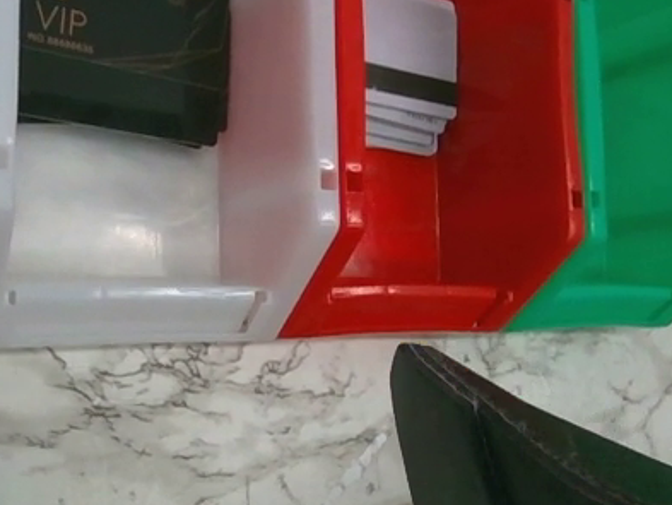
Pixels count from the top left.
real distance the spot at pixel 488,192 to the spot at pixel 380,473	142 millimetres
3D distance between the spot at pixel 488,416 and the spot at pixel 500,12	287 millimetres
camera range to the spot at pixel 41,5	267 millimetres
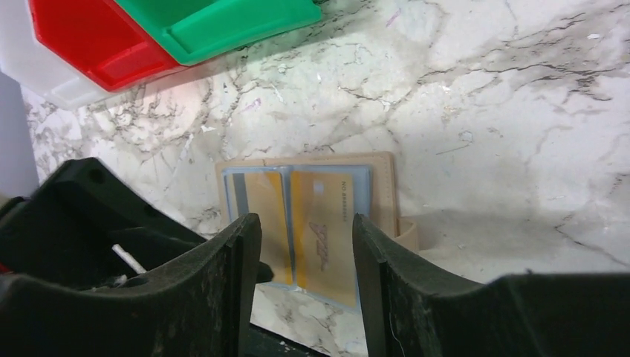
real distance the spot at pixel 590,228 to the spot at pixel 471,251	53 millimetres
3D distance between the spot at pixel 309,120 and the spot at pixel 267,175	57 millimetres
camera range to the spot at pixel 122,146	374 millimetres
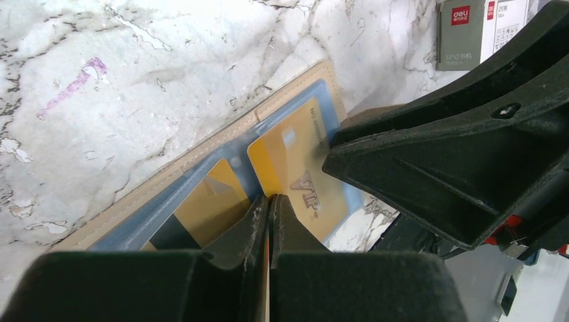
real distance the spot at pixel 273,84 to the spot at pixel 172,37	52 millimetres
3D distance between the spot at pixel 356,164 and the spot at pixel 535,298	2791 millimetres
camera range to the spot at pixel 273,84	146 millimetres
